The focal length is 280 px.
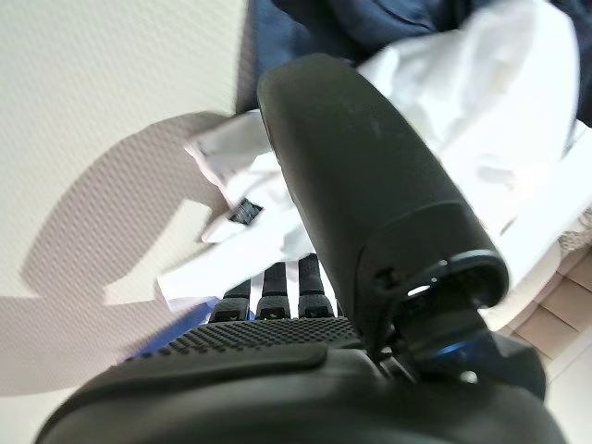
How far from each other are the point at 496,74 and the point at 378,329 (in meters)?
0.12

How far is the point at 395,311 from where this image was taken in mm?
50

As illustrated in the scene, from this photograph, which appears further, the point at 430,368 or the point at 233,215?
the point at 233,215

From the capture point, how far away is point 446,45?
0.11 meters

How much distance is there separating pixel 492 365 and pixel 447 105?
4.20 inches

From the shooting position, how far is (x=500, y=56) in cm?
11.1

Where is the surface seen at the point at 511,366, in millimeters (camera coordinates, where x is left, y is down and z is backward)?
(-36, 25, -46)

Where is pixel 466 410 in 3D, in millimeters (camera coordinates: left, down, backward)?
(-27, 29, -43)

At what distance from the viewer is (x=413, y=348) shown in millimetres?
47

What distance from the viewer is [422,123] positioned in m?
0.12

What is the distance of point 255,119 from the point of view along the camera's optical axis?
12.5 cm

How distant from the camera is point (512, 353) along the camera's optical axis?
0.152 ft

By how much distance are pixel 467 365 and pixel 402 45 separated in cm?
12.1

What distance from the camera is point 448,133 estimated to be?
123mm

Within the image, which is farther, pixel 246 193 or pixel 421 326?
pixel 246 193

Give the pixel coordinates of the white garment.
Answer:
(499, 139)

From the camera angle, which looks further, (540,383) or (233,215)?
(233,215)
